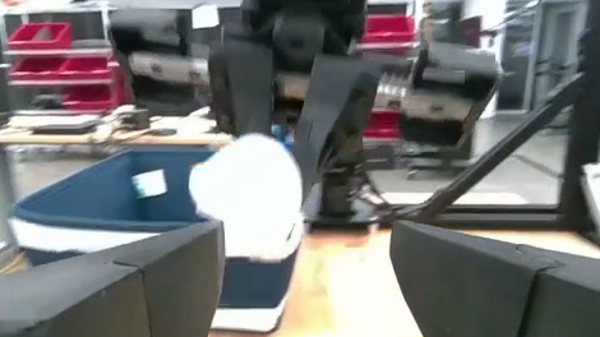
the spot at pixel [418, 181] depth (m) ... 3.732
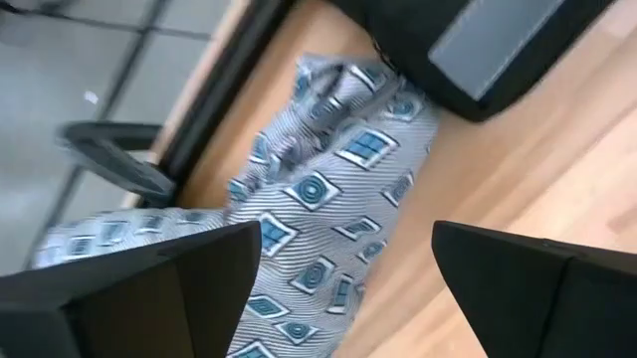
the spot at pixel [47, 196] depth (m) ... 1.673
